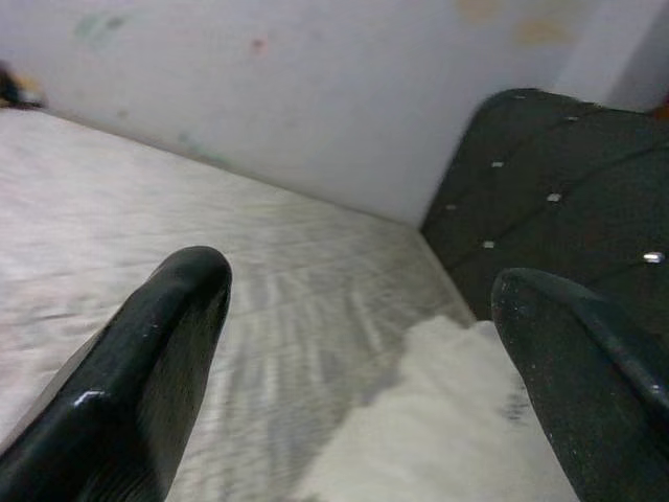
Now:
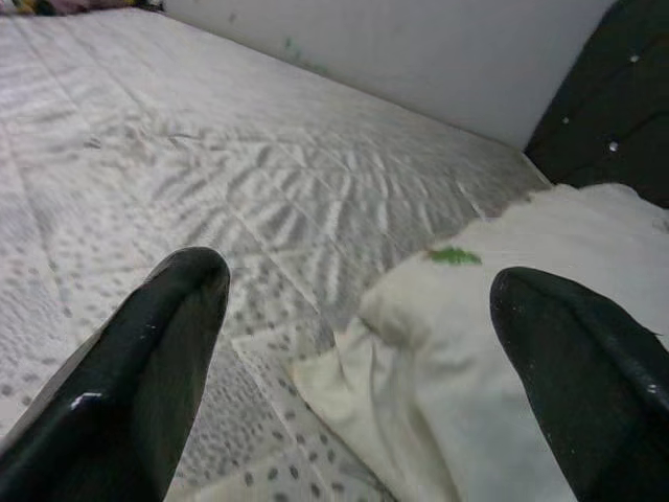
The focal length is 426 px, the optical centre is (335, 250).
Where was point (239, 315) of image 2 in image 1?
out of view
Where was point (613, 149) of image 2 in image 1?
[490, 246]
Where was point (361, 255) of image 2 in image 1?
[247, 447]
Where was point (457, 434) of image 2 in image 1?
out of view
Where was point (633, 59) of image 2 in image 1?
[497, 164]
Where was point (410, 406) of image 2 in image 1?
out of view
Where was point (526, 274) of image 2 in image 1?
on the gripper
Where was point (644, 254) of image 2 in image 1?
[488, 467]
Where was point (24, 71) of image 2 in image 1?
out of view
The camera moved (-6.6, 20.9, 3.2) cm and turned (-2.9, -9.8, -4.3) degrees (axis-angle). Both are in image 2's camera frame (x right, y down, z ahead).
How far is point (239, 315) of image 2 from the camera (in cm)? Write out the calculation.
Match in image 1: out of view, so can't triangulate
Depth: about 37.6 cm
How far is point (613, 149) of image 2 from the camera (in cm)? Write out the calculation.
Match in image 1: (490, 246)
Lens distortion: small
Corrected for the turn = (490, 246) rotated by (2.9, 9.8, 4.3) degrees = (580, 239)
Shift in y = 239 - 149 = 90 px
Pixels from centre = 239 - 250 = -11 px
Depth = (focal length * move down - pixels from centre * move ahead) / shift = (426 * 20.9 - (-11) * 3.2) / 90 = (8903.4 - (-35.2)) / 90 = 8938.6 / 90 = 99.3 cm
